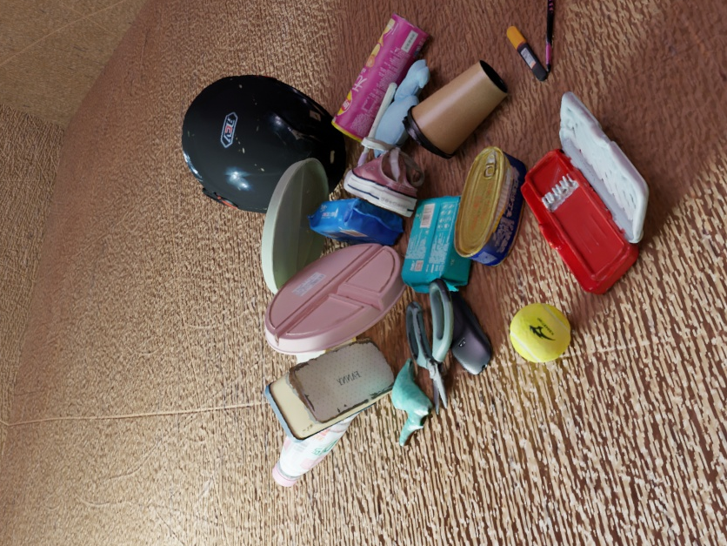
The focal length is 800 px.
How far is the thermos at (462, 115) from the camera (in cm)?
111.7
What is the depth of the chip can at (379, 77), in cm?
132.7
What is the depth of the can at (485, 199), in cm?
101.5
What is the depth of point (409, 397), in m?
1.018
